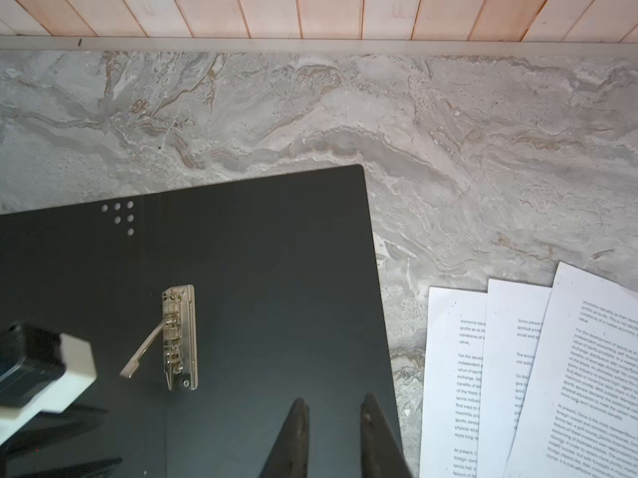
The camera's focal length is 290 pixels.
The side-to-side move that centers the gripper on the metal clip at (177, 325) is 16 centimetres to the left.
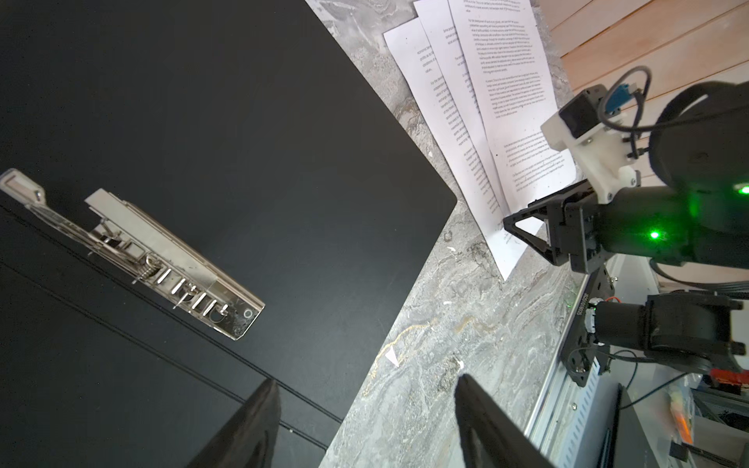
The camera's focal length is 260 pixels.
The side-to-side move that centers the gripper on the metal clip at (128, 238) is 13 centimetres to the left.
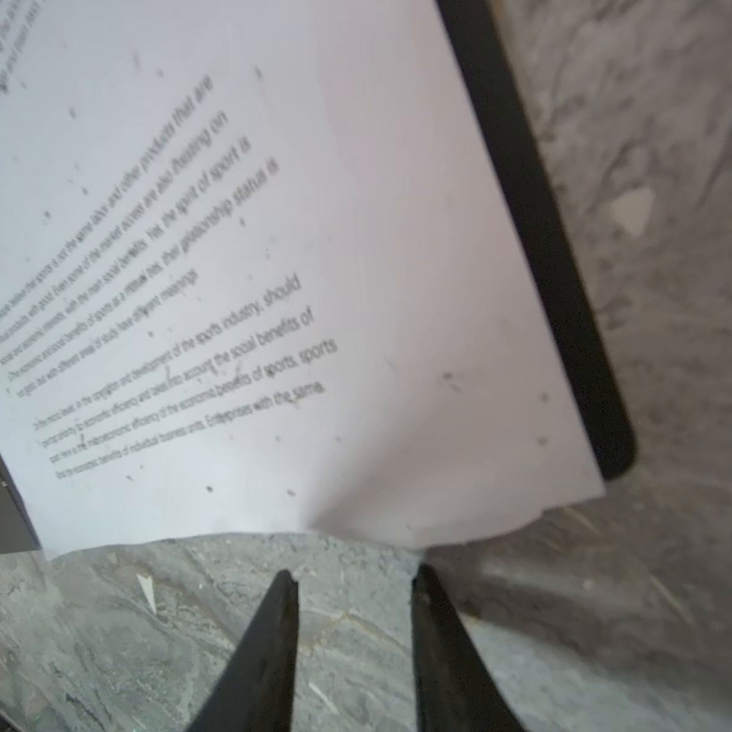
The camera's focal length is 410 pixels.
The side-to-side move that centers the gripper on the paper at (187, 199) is 3 centimetres to the left.
